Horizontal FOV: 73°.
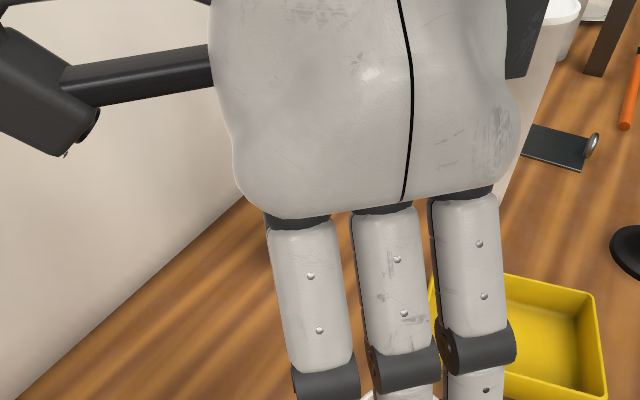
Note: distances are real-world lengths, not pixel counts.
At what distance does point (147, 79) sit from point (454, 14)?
72 mm

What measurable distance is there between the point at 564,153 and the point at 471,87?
0.787m

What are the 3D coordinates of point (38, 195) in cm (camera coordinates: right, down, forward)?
(-26.9, -0.4, 41.3)

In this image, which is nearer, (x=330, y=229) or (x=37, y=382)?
(x=330, y=229)

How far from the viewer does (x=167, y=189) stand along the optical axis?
0.556 meters

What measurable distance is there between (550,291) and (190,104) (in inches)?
19.31

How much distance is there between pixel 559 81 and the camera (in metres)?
0.965

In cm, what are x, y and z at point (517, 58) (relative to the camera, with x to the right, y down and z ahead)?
(5.8, -4.1, 12.6)

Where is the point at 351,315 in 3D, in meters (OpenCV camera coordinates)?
(0.039, 0.144, 0.539)

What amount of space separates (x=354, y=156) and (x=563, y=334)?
0.533 meters

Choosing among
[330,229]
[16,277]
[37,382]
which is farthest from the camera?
[37,382]

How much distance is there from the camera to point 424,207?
2.225ft

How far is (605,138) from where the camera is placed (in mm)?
802

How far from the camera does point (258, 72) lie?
97 millimetres

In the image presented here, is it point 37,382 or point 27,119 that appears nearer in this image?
point 27,119

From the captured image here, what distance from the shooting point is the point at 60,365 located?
1.640 ft

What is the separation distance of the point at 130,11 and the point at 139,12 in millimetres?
10

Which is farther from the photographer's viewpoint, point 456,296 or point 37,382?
point 37,382

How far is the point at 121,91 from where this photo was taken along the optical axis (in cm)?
10.6

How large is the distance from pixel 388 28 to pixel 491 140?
35mm

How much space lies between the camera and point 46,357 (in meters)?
0.487

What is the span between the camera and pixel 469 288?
0.387 feet

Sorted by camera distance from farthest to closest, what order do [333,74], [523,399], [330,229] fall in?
1. [523,399]
2. [330,229]
3. [333,74]
